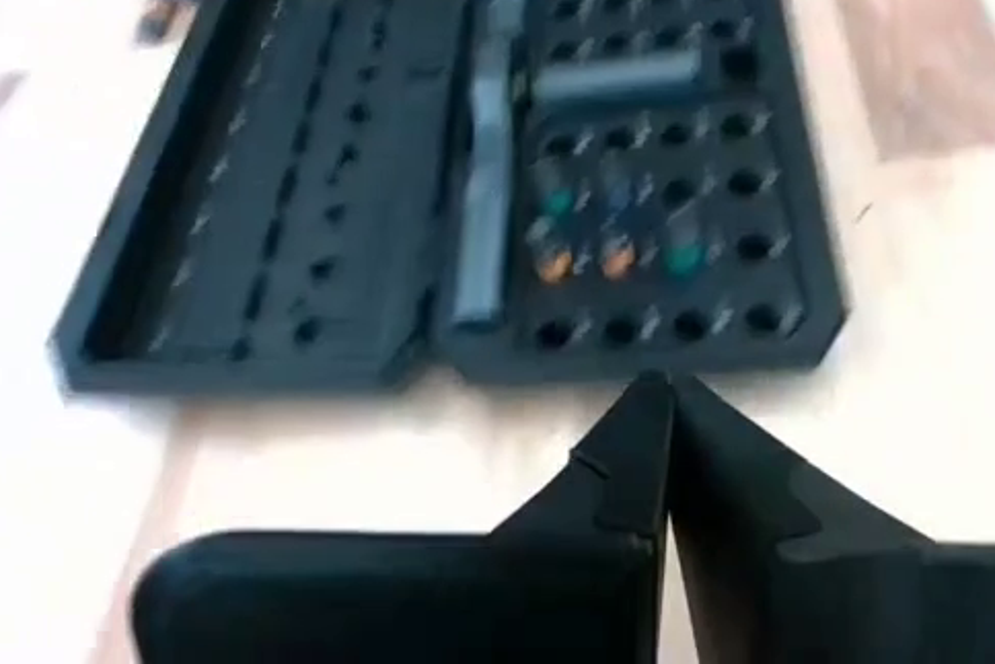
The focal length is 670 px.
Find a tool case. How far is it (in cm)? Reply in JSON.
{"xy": [473, 171], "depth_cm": 17.2}
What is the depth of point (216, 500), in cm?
15.9
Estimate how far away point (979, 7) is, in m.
0.204
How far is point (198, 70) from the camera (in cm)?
21.1
